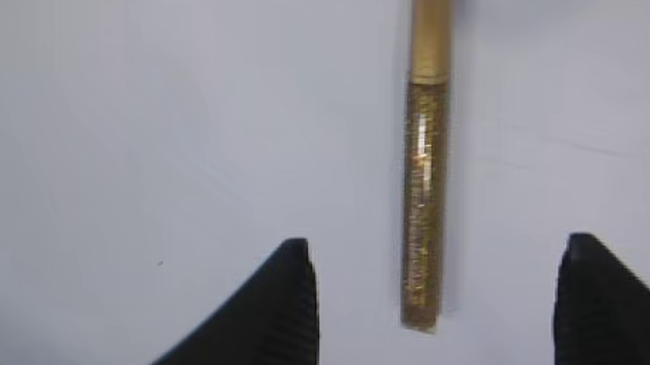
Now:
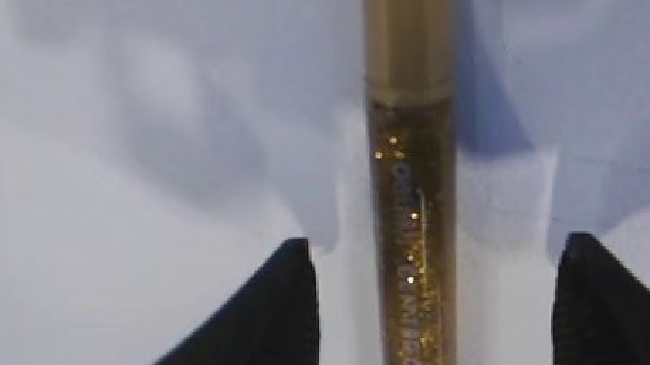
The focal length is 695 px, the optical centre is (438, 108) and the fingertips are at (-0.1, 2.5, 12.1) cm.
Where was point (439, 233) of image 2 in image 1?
[438, 153]
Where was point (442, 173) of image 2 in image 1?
[442, 121]
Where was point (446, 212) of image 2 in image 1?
[443, 141]
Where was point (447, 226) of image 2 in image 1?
[443, 148]
